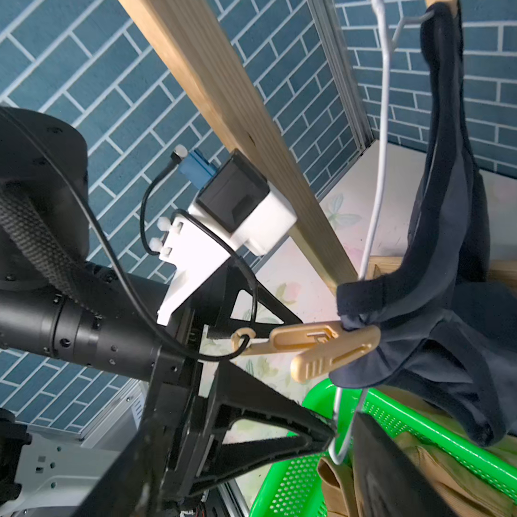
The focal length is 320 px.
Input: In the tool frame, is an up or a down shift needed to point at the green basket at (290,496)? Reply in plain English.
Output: In the gripper frame, the vertical direction toward the green basket at (290,496) is down.
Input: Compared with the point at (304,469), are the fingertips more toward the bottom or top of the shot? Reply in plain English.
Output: The fingertips are closer to the top edge than the point at (304,469).
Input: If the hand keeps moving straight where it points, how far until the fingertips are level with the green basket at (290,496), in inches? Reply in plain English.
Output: Measured along the approach axis, the fingertips are short of the green basket at (290,496) by 7 in.
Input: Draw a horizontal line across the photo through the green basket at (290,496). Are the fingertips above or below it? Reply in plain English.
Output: In the photo, the fingertips are above the green basket at (290,496).
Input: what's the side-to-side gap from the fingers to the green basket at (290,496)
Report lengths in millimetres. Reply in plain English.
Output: Compared with the fingertips, the green basket at (290,496) sits off to the side by 53 mm right.
